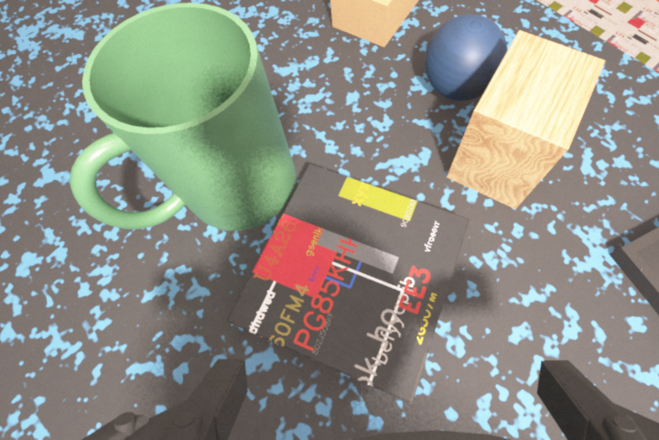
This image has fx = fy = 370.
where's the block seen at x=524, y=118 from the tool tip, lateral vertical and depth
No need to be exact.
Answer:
right 8 cm, up 8 cm, forward 10 cm
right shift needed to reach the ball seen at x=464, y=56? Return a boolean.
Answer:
true
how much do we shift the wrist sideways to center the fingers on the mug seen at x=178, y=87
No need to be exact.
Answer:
left 12 cm
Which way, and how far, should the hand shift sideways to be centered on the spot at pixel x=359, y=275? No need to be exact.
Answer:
left 1 cm
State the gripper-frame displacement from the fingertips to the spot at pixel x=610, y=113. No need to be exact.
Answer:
right 18 cm, up 9 cm, forward 19 cm
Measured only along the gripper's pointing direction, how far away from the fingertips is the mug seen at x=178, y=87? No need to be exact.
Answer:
around 13 cm
